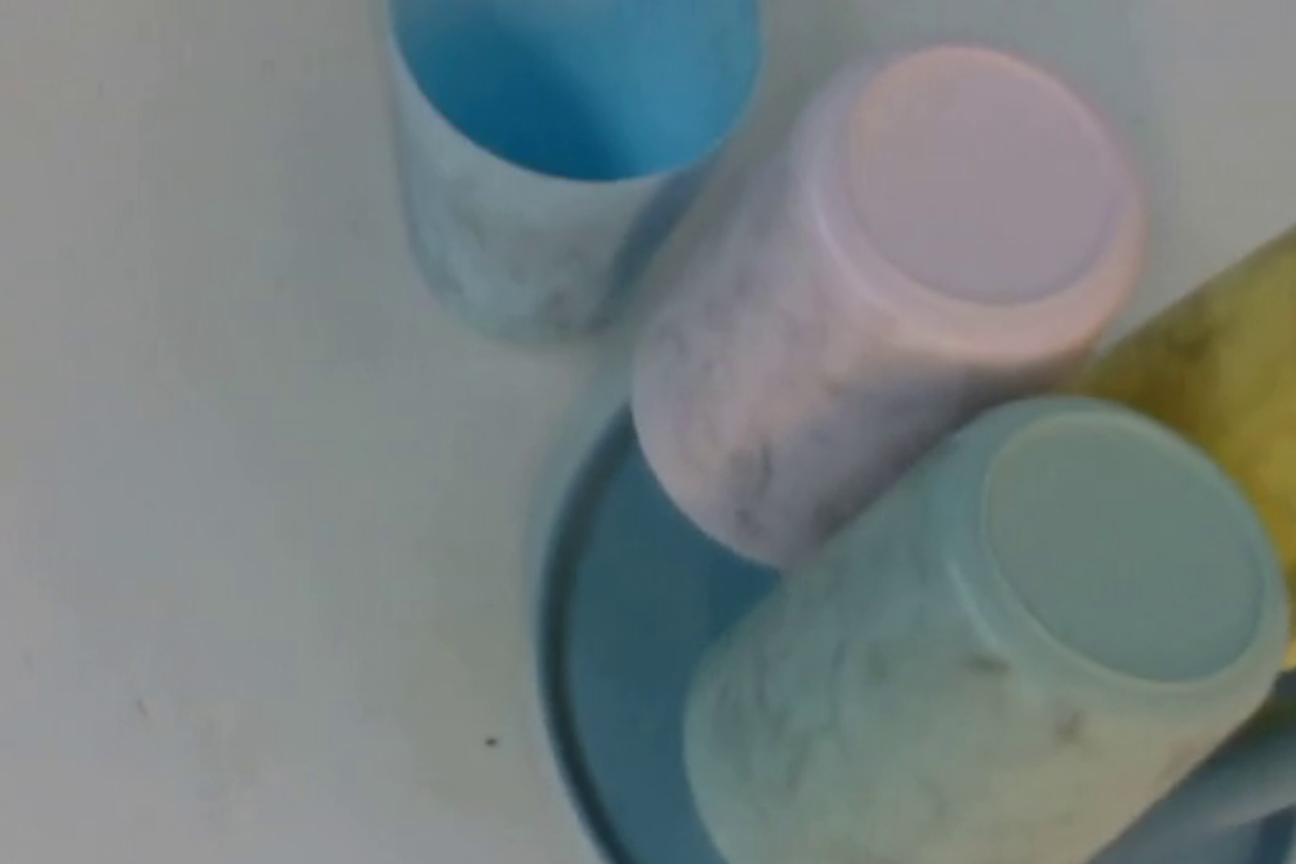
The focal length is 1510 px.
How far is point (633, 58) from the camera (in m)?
0.338
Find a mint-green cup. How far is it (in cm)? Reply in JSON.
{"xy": [1017, 650], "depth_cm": 21.5}
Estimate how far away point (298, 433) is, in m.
0.366
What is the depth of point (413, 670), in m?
0.352
